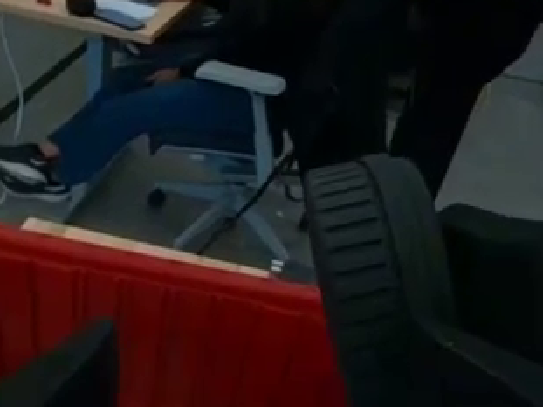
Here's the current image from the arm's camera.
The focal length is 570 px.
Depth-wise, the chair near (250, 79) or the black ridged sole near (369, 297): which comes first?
The black ridged sole is closer.
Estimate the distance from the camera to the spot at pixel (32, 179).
Close to 197.9 cm.
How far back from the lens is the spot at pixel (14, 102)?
285.3 cm from the camera.
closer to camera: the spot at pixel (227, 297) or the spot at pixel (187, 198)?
The spot at pixel (227, 297) sits closer.
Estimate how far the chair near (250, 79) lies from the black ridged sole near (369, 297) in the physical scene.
roughly 153.7 cm
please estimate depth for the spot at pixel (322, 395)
I'd say 42.3 cm.
